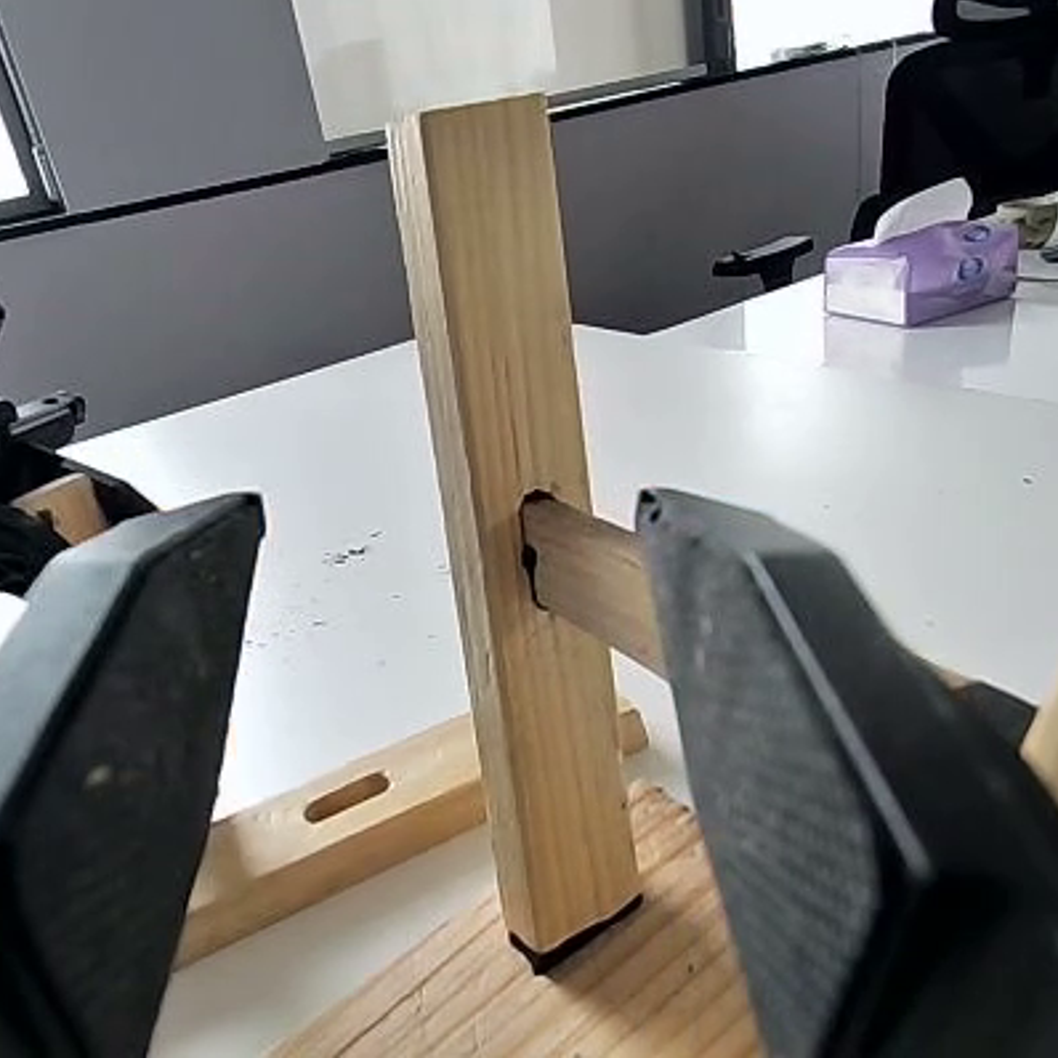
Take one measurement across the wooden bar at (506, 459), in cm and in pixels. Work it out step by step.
Real span ~ 20.7 cm
Opposite edges: (465, 106), (564, 943)
Span in the image = sqrt((564 - 465)**2 + (943 - 106)**2) = 843 px
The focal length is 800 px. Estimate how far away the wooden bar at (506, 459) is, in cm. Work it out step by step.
Depth = focal length * real span / span in the image = 800 * 20.7 / 843 = 19.6 cm
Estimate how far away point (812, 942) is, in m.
0.063
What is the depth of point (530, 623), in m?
0.197
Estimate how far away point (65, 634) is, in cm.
7.0
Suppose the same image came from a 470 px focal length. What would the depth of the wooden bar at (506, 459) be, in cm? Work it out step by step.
Depth = focal length * real span / span in the image = 470 * 20.7 / 843 = 11.5 cm
